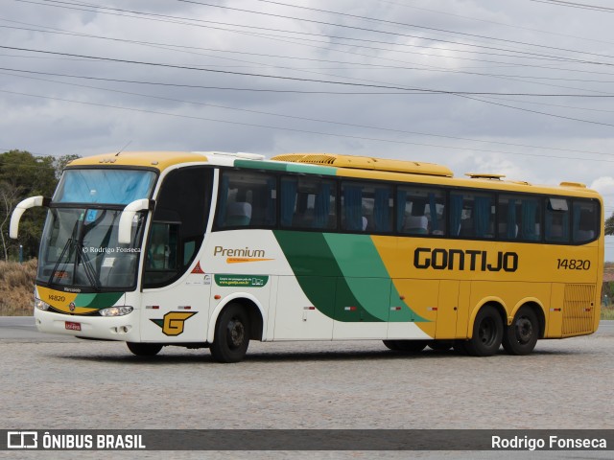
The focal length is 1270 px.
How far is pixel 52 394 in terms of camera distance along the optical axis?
49.9 ft

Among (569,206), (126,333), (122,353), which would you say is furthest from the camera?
(569,206)

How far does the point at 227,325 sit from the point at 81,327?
2572mm

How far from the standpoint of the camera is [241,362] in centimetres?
2164

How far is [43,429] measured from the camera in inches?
476

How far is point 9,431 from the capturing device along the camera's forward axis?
1190 cm

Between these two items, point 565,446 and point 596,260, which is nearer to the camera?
point 565,446

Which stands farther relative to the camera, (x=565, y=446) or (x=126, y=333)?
(x=126, y=333)

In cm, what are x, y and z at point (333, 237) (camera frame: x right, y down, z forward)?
(47, 13, 2281)

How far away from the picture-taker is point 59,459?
10.5 metres

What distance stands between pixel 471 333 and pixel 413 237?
8.47ft

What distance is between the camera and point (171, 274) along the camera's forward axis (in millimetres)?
20359

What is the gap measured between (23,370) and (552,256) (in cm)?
1272

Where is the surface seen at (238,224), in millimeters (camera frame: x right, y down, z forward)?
(-1153, -89, 21328)

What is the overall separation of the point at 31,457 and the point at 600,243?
19869mm

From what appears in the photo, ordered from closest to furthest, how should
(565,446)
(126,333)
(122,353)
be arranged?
(565,446)
(126,333)
(122,353)

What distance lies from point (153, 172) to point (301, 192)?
3.16m

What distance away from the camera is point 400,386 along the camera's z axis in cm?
1817

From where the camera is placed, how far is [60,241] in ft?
67.3

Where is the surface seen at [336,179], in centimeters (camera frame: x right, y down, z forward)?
(53, -91, 2297)

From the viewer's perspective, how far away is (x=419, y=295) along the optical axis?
24.5m

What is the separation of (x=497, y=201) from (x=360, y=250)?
13.4 ft

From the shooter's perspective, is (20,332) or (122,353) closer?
(122,353)
